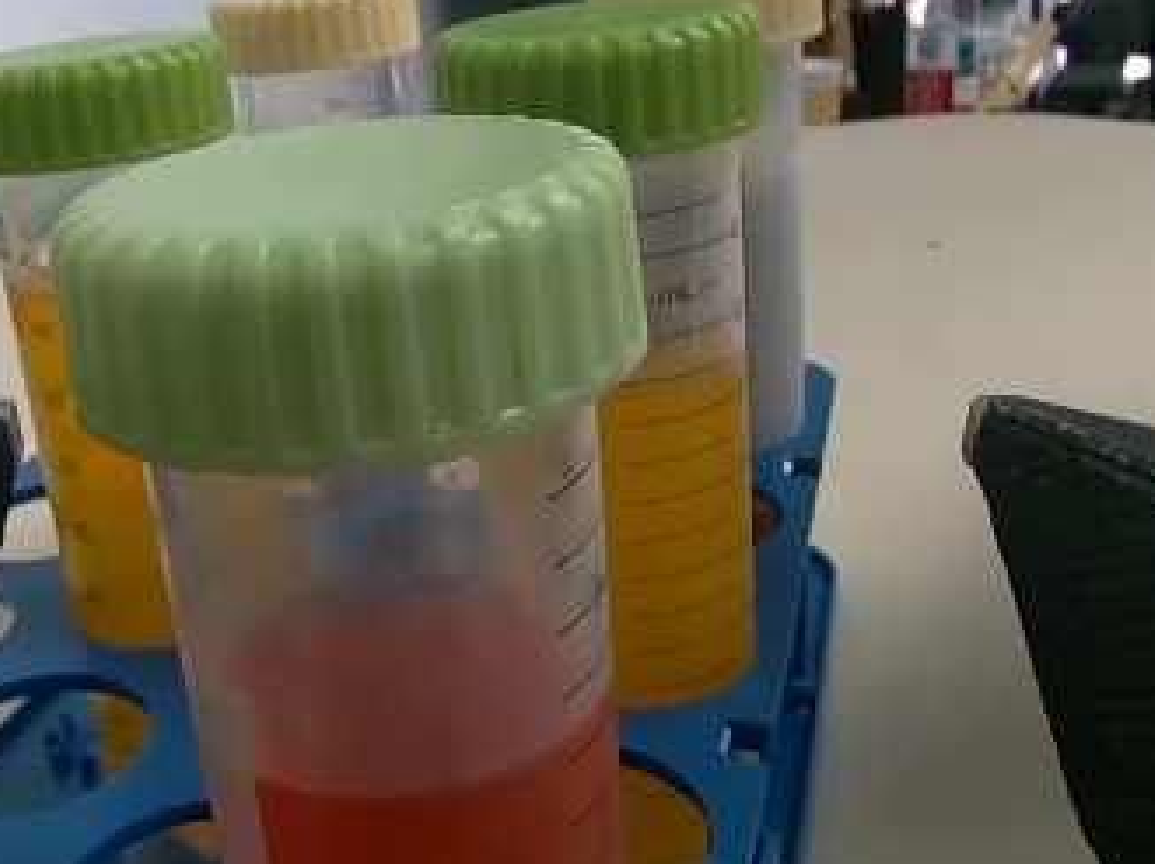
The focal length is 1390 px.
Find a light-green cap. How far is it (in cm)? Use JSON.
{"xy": [404, 288], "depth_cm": 7.8}
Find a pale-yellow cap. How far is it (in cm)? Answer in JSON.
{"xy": [323, 22], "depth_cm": 24.3}
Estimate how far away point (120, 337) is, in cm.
8.1
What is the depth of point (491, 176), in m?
0.087
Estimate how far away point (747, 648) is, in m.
0.172
